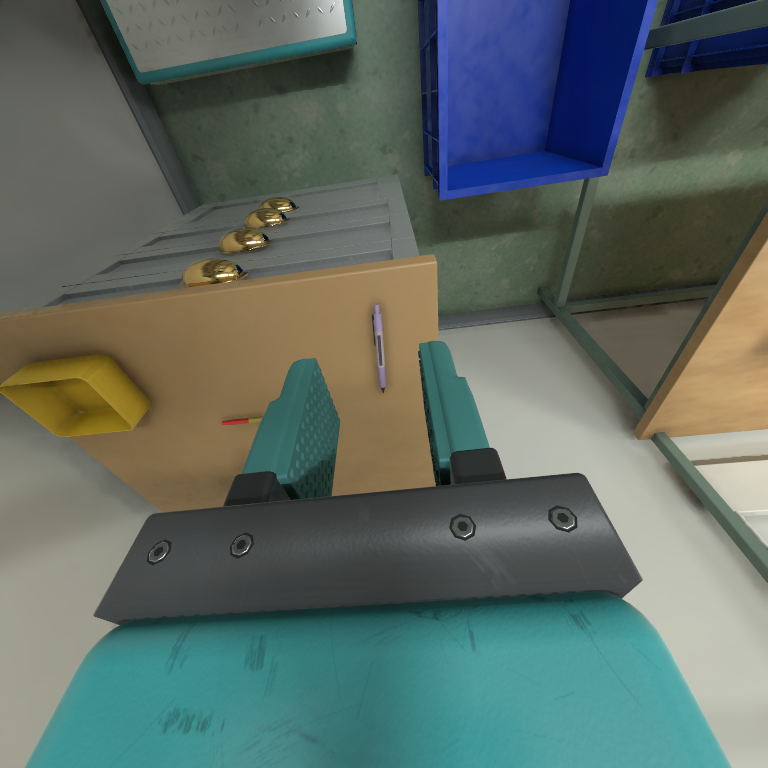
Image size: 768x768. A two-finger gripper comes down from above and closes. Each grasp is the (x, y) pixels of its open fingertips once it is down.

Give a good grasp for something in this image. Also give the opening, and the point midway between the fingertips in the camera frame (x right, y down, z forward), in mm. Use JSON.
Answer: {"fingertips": [[368, 350], [392, 349]], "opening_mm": 32, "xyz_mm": [-4, -44, 417]}

